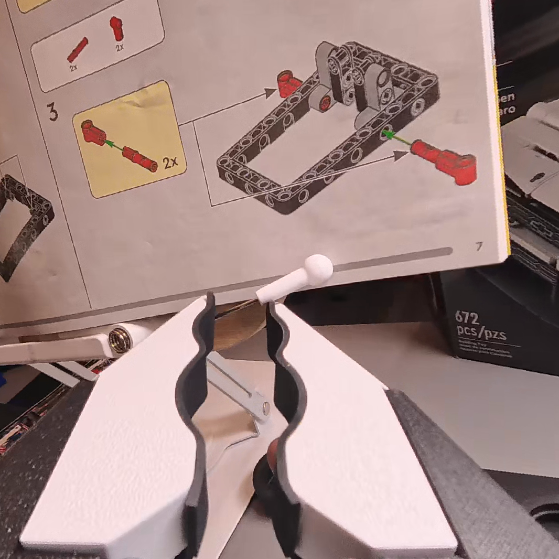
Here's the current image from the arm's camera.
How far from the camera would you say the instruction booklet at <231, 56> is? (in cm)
About 14.7 centimeters

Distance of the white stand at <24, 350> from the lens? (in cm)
About 19.8 centimeters

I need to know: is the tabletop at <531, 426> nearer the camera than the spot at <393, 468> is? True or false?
False

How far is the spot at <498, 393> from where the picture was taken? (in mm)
About 285 millimeters

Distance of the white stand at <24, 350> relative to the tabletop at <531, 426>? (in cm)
About 29.0 centimeters

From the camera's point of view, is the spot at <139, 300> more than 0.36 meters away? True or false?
False

